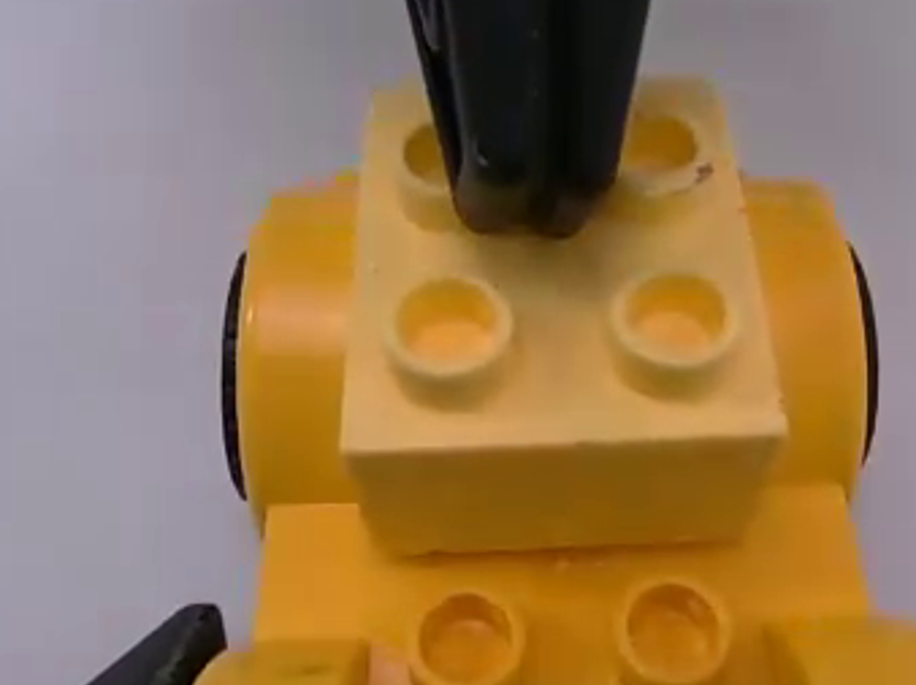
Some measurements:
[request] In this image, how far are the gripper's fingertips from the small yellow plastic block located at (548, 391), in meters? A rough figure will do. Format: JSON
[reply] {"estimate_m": 0.03}
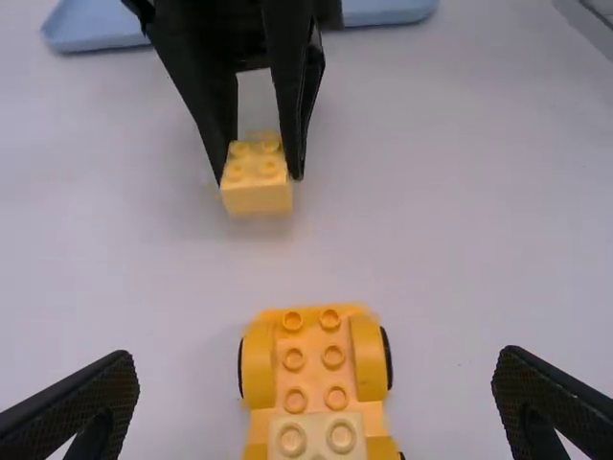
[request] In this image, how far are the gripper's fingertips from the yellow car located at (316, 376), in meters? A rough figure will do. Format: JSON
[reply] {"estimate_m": 0.06}
